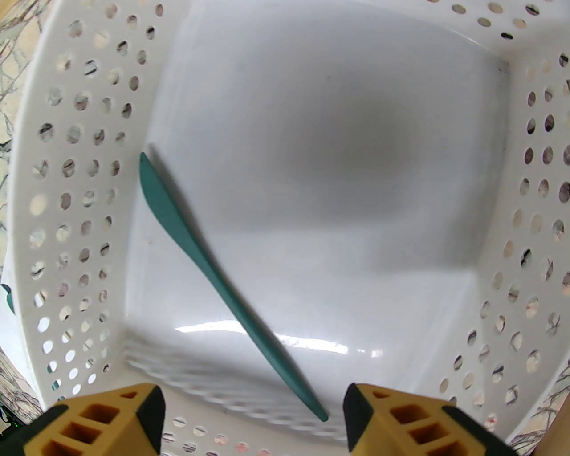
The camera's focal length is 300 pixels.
For the quickest grab of the white perforated basket seen at (75, 177), should the gripper parked at the right or left edge of the picture be used?

left

Rotating the image by a half turn, which half holds the white perforated basket seen at (75, 177), left or right?

right

